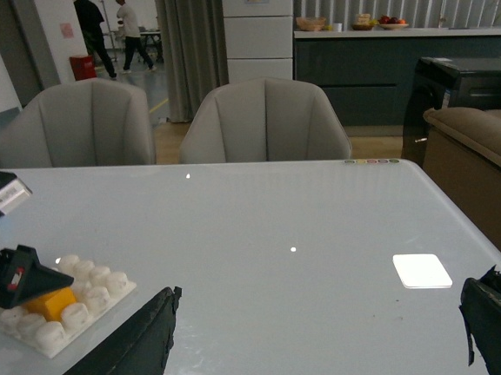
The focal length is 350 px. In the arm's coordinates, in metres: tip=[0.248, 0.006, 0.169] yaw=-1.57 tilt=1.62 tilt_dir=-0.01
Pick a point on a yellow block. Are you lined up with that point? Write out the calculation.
Yellow block: pixel (50, 304)
Spot straight below the gripper: below the picture
Gap right in the picture ~ -0.265 m
Gap up in the picture ~ 0.213 m
Picture right, in the arm's axes = (cos(yaw), sin(yaw)) = (cos(-1.57), sin(-1.57)) = (0.001, -1.000)
Picture up, in the arm's axes = (-sin(yaw), cos(yaw)) = (1.000, 0.001)
Move = gap right * picture right + gap up * picture up = -0.265 * (0.001, -1.000) + 0.213 * (1.000, 0.001) = (0.213, 0.265) m
New position = tip + move = (0.248, 0.006) + (0.213, 0.265) = (0.461, 0.271) m
Length of the move = sqrt(0.213**2 + 0.265**2) = 0.340 m
Lined up (within 0.02 m)? 0.340 >= 0.02, so no
